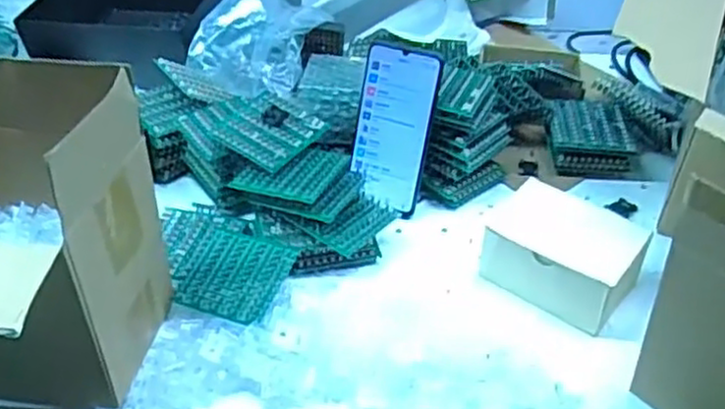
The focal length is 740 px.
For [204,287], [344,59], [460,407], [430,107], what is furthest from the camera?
[344,59]

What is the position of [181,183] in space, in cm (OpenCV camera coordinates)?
(-19.5, -2.3, 79.2)

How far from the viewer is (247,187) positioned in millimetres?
675

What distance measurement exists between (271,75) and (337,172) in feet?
0.530

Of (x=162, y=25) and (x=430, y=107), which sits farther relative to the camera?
(x=162, y=25)

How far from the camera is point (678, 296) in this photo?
0.506m

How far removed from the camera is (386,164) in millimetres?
734

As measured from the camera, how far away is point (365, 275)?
67.5 cm

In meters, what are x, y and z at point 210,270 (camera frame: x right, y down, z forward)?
(-0.134, 0.059, 0.650)

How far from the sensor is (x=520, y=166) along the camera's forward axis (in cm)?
81.4

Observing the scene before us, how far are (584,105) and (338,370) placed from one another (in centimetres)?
43.2

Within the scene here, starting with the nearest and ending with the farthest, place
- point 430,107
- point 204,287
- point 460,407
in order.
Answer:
point 460,407, point 204,287, point 430,107

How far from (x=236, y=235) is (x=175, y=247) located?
0.183ft

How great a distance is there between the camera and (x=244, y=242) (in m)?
0.668

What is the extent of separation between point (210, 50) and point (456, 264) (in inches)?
12.70

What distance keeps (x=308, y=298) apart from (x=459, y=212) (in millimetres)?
201

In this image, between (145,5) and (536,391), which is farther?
(145,5)

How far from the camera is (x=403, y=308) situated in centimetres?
62.5

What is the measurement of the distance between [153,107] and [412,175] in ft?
0.945

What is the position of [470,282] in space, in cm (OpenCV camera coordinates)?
(9.9, 7.2, 67.8)

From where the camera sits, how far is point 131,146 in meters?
0.538

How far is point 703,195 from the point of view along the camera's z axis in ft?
1.453

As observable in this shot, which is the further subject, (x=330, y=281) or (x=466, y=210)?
(x=466, y=210)
